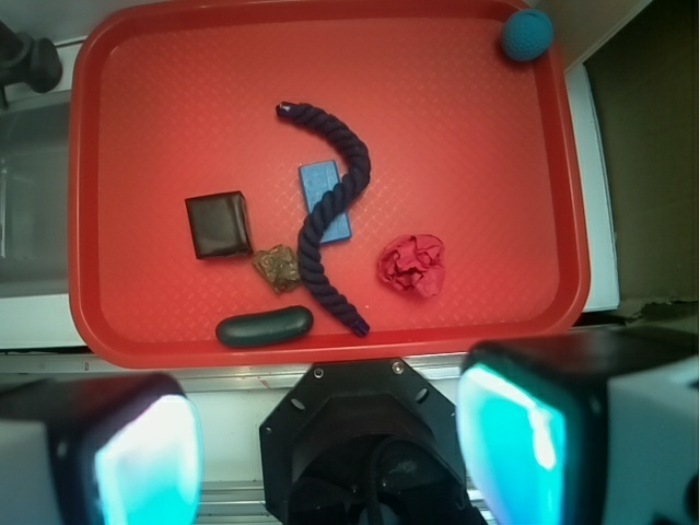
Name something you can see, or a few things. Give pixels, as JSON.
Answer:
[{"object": "red tray", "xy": [111, 329]}]

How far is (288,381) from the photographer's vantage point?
291 mm
